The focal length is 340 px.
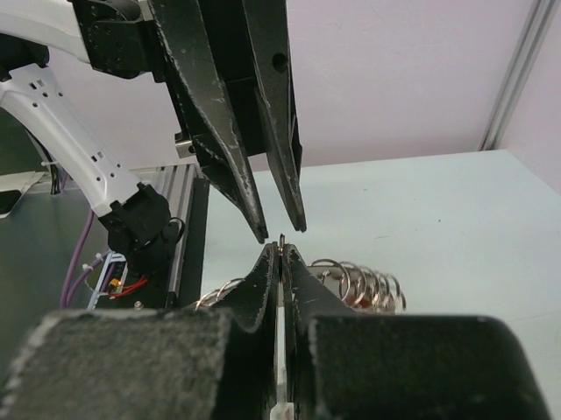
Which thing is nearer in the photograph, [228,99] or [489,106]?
[228,99]

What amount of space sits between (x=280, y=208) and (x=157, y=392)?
652 millimetres

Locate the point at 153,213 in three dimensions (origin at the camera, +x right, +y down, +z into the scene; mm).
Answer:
(-191, 1, 500)

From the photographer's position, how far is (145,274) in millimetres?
543

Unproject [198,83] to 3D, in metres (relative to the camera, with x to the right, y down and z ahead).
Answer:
(-0.040, -0.060, 0.160)

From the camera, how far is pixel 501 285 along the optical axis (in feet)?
1.705

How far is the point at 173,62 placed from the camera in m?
0.159

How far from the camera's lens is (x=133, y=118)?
2.427ft

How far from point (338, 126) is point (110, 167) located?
1.672 feet

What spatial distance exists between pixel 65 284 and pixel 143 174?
389 mm

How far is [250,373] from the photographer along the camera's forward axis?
52mm

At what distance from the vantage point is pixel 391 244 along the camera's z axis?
1.955ft

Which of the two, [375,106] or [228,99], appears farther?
[375,106]

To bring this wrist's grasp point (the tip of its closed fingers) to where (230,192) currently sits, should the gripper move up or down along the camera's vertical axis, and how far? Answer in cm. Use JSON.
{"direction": "up", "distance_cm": 2.8}

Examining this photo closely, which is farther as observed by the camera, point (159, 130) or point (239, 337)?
point (159, 130)

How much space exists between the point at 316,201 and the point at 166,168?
374 millimetres

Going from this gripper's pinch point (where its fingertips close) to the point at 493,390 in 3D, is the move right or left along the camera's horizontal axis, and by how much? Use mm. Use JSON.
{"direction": "right", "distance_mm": 20}

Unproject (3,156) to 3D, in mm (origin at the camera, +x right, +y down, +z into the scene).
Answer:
(-655, -131, 791)

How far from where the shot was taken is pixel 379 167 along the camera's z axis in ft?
2.553

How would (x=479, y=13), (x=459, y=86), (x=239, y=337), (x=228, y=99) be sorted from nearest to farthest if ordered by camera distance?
(x=239, y=337) → (x=228, y=99) → (x=479, y=13) → (x=459, y=86)

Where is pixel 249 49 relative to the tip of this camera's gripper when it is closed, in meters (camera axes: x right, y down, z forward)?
(-0.016, -0.097, 0.019)

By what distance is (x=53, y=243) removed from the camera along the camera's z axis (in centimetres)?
63.6

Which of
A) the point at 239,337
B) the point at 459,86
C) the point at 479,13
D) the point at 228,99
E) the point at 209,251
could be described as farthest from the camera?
the point at 459,86

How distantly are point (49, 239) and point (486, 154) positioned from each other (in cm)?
95.5

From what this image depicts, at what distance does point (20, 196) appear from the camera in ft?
2.463

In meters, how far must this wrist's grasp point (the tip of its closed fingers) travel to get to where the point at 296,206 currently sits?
0.028

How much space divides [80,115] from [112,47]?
222mm
